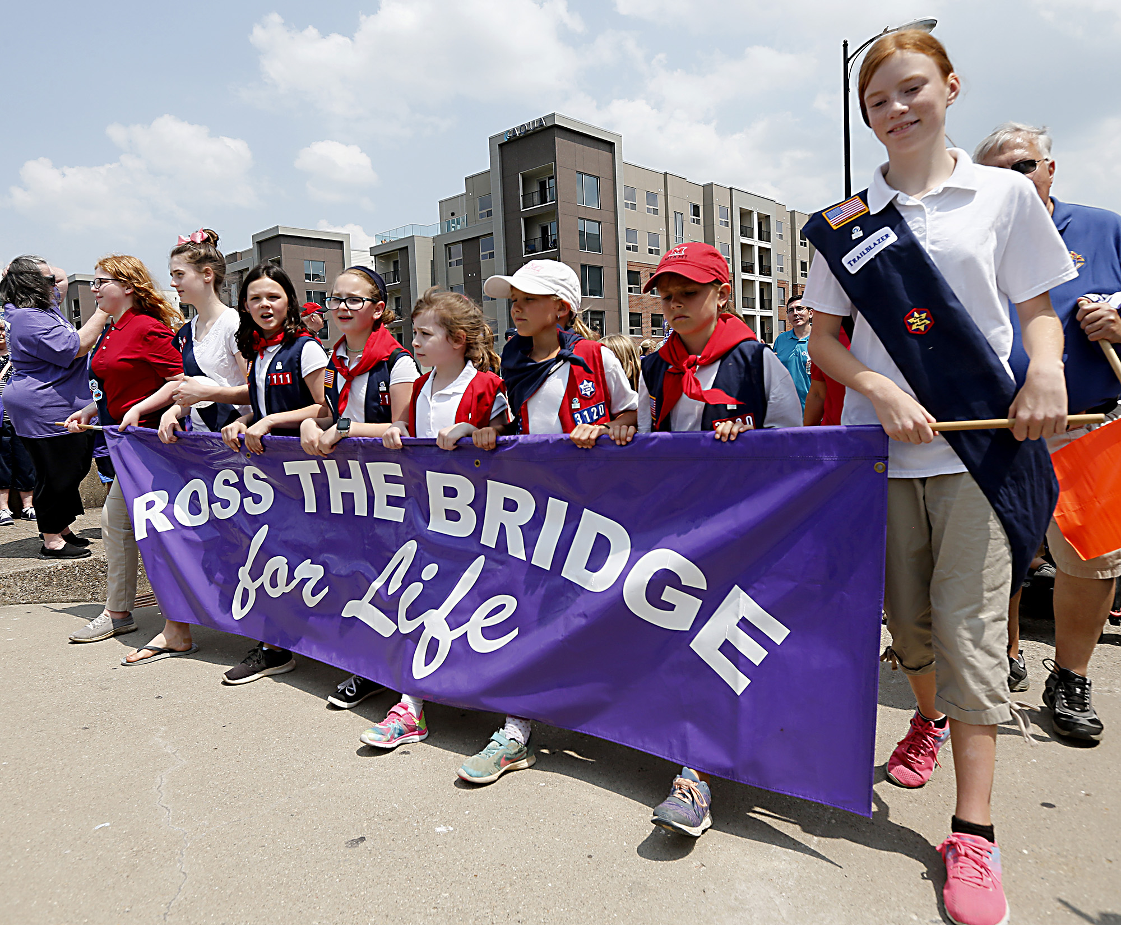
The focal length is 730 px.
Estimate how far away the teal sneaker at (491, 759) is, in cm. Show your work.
Edge pixels: (457, 775), (532, 745)
Physical size parallel to the image plane ~ 29.3 cm
Size in pixels = sqrt((532 - 457)**2 + (775 - 745)**2) = 81 px
Depth = focal length * physical size / size in pixels = 730 * 29.3 / 81 = 264.1 cm
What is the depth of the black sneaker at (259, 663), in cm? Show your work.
Edge pixels: (223, 675), (293, 656)
Physical size parallel to the image plane ~ 37.1 cm
Size in pixels = sqrt((293 - 223)**2 + (675 - 656)**2) = 73 px
Depth = focal length * physical size / size in pixels = 730 * 37.1 / 73 = 371.0 cm
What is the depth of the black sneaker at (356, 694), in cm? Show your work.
Edge pixels: (327, 699), (386, 688)
Physical size parallel to the image plane ~ 27.6 cm
Size in pixels = sqrt((386 - 327)**2 + (699 - 688)**2) = 60 px
Depth = focal length * physical size / size in pixels = 730 * 27.6 / 60 = 335.8 cm
